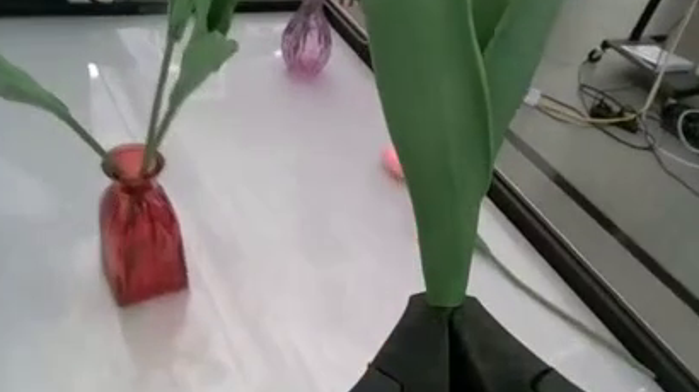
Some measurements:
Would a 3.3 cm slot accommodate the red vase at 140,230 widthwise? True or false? false
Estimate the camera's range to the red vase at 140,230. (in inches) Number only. 14.8
